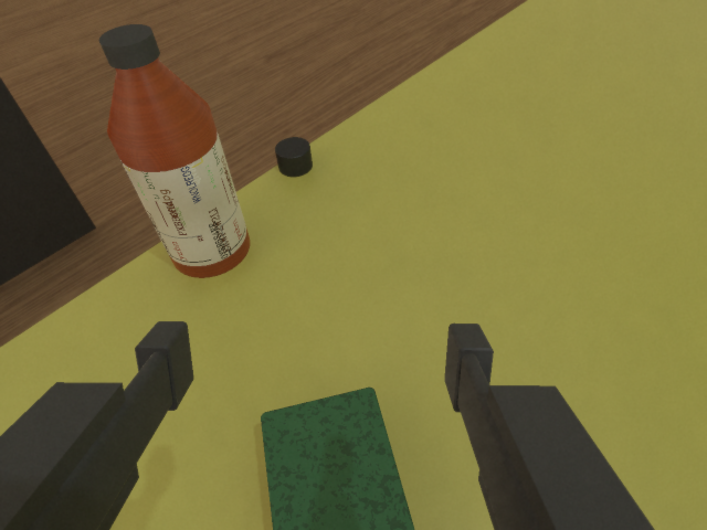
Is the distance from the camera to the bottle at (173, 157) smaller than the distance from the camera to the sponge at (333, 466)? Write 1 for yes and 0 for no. 0
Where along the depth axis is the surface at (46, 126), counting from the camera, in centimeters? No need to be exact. 192 centimeters
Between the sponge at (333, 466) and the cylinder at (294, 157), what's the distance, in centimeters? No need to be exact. 29 centimeters
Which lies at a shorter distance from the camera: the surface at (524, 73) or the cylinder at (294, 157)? the cylinder at (294, 157)
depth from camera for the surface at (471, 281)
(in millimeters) 376 millimeters
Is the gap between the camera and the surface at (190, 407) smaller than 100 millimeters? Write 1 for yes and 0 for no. 0
